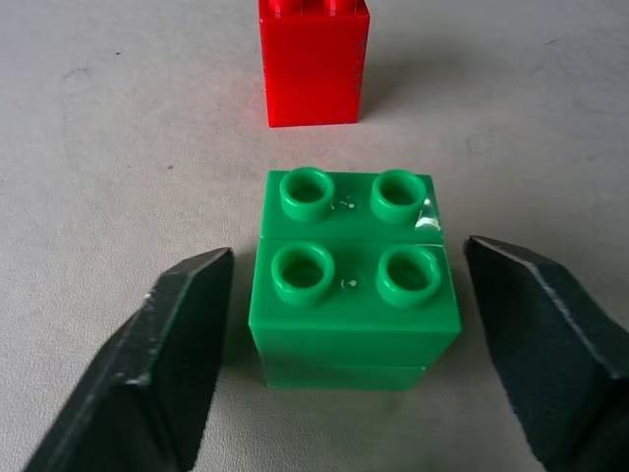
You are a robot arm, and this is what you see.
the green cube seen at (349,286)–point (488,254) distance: 39 mm
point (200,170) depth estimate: 122 mm
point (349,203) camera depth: 81 mm
